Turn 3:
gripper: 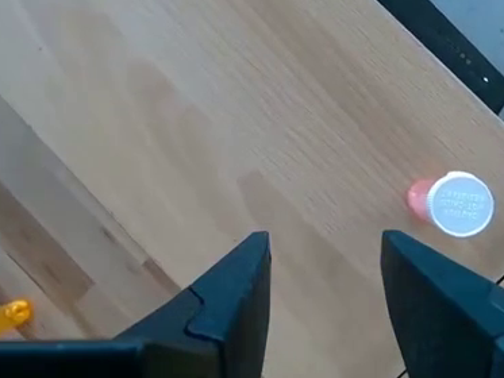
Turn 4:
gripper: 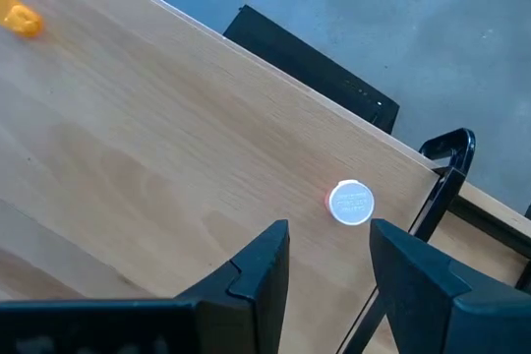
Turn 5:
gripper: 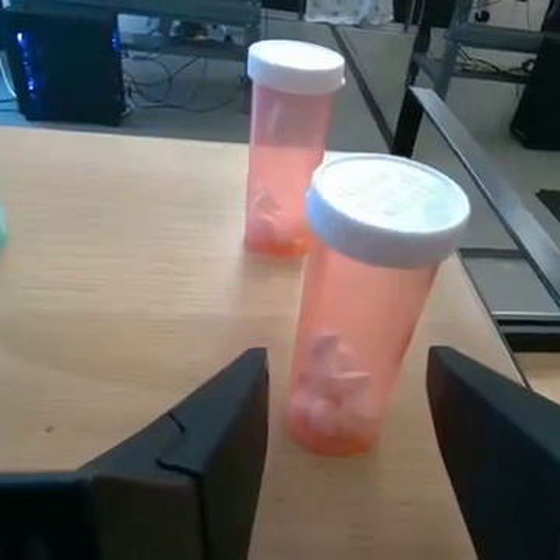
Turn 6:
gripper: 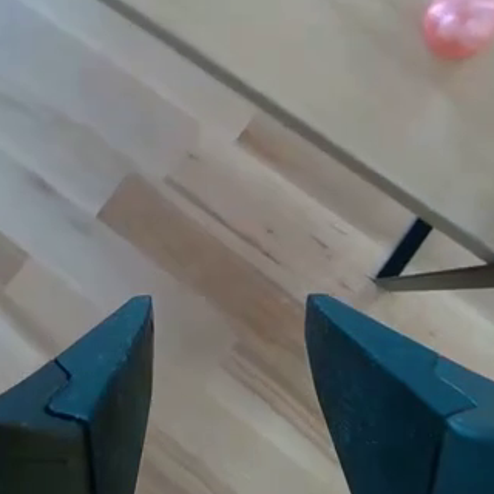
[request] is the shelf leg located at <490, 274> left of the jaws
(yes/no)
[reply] No.
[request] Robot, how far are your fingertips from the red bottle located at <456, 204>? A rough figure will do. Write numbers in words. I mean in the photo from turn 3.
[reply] Nine centimetres.
